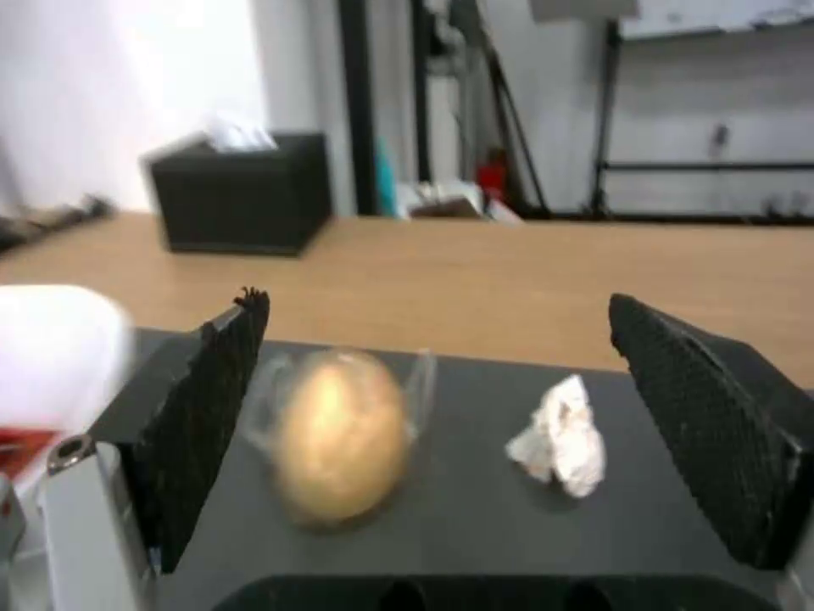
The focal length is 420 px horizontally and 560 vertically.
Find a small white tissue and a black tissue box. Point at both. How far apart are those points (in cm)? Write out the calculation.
Small white tissue: at (560, 444), depth: about 22.9 cm
Black tissue box: at (261, 202), depth: about 50.6 cm
Gap across the image: about 30.2 cm
Depth gap = 50.6 - 22.9 = 27.7 cm
Total distance = sqrt(gap across the image^2 + depth gap^2) = sqrt(30.2^2 + 27.7^2) = 41.0 cm
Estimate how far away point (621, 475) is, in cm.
25.3
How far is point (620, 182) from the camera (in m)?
2.521
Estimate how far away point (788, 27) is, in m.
2.028
